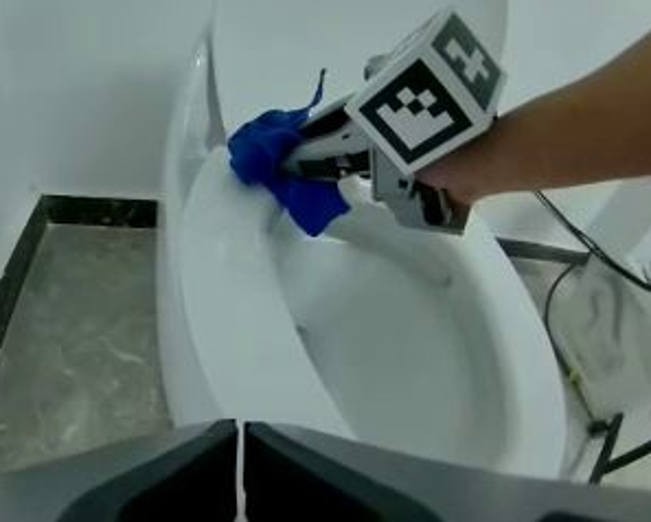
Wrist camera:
- Find the depth of point (329, 159).
- 26.8 centimeters
- Would point (325, 316) be more than 100 centimeters from the camera in this shot? True or false?
- false
- Depth of point (349, 91) from the viewer?
- 38.1 centimeters
- Please report the distance between the lens and point (49, 42).
- 39.8 centimeters
- Report the depth value at point (80, 479).
- 5.3 centimeters
- How far away from the viewer does point (288, 82) sit?
- 35.6 centimeters
- i need the depth for point (213, 325)
- 19.9 centimeters
